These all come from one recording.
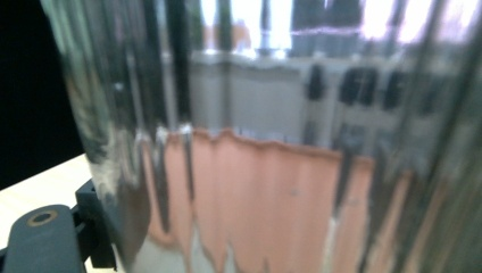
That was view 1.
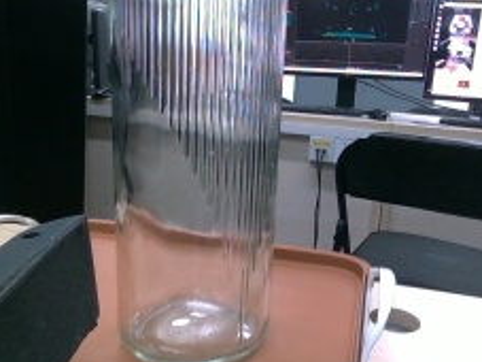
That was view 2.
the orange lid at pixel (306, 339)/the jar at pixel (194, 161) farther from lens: The orange lid.
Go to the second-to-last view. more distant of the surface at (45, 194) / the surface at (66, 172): The surface at (66, 172).
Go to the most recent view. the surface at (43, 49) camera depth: 1463 millimetres.
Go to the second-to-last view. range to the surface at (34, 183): 405 millimetres.
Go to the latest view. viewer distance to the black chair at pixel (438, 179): 927 millimetres.
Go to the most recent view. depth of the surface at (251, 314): 222 millimetres.
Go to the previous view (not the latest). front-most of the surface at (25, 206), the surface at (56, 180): The surface at (25, 206).
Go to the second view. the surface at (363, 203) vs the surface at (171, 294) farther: The surface at (363, 203).
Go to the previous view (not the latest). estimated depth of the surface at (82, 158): 488 millimetres.
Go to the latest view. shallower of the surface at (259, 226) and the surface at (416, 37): The surface at (259, 226).
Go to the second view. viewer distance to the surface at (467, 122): 1551 millimetres.
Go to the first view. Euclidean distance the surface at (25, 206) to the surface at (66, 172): 94 millimetres.
